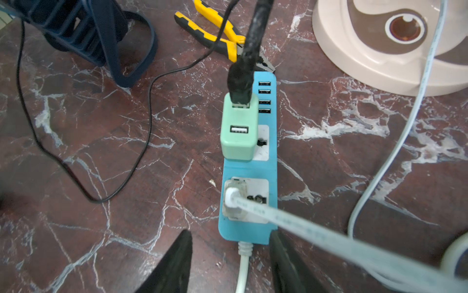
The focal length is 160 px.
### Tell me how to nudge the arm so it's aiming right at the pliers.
2 millimetres left / 97 millimetres up

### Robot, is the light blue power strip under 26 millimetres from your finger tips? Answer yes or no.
no

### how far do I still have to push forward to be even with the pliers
approx. 182 millimetres

